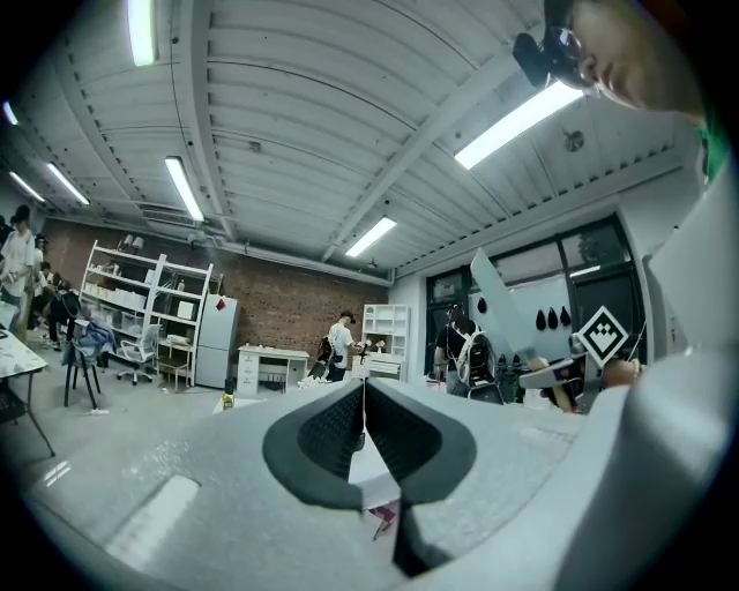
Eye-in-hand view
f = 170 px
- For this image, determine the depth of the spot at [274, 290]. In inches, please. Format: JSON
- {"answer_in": 132.9}
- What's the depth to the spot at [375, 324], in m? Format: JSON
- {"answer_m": 3.921}
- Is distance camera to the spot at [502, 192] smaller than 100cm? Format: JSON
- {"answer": false}
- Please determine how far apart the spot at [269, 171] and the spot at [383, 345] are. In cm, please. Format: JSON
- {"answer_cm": 377.7}
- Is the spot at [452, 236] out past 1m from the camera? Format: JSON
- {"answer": true}
